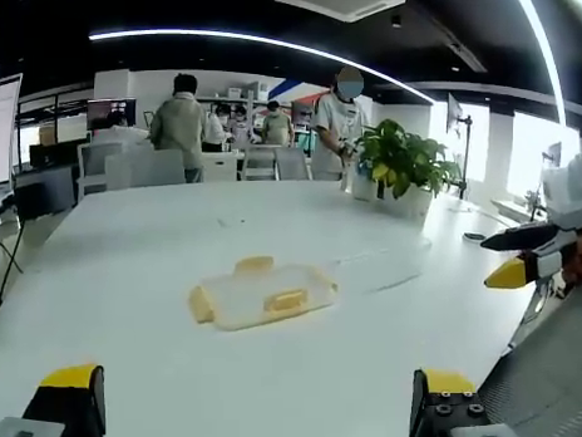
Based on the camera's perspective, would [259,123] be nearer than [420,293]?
No

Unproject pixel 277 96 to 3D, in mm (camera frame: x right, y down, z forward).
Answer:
(-238, -2796, 5607)

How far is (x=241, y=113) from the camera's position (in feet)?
17.218

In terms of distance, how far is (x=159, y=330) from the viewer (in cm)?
25.3

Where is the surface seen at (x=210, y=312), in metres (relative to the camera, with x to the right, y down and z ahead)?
(-0.094, 0.109, 0.288)

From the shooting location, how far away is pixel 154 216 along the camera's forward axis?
0.661 m

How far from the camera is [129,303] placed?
291 millimetres

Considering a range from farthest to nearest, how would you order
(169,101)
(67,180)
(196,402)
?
(67,180) → (169,101) → (196,402)

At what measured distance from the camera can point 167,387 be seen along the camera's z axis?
18.2cm

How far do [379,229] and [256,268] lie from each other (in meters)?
0.441

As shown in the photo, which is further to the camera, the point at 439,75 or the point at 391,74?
the point at 391,74

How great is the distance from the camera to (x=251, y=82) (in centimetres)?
530.5

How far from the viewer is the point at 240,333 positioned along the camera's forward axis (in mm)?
272

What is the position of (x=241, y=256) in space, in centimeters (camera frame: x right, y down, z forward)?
(-8.8, 6.7, 46.1)

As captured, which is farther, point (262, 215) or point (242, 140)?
point (242, 140)

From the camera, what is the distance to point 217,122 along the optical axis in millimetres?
4455

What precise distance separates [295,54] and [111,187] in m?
4.834

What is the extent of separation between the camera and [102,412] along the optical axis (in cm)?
6.0

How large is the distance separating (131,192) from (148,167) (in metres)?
0.436

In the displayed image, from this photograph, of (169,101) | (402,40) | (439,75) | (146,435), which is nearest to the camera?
(146,435)

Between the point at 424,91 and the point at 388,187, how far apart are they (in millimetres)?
5144

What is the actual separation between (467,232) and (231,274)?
0.827 m

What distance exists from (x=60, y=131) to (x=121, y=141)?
2499 millimetres
